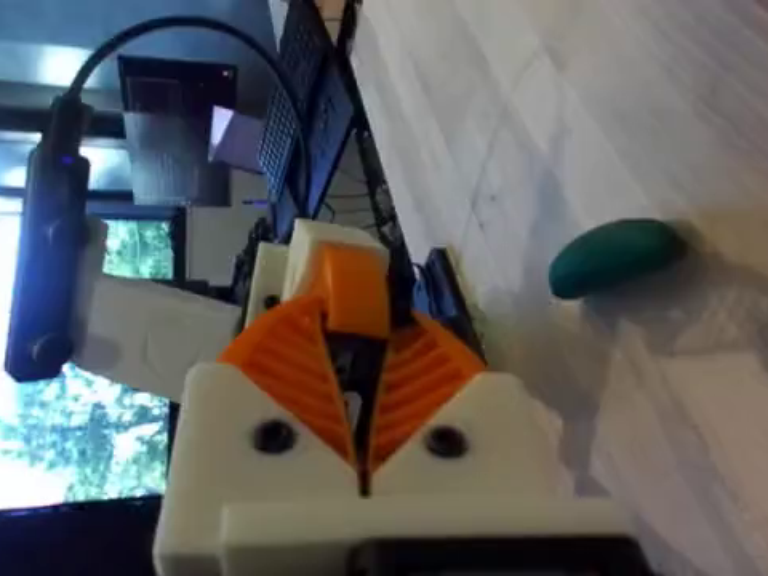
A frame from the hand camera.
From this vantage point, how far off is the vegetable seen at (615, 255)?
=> 27.8 cm from the camera.
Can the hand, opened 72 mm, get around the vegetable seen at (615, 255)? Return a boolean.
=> true
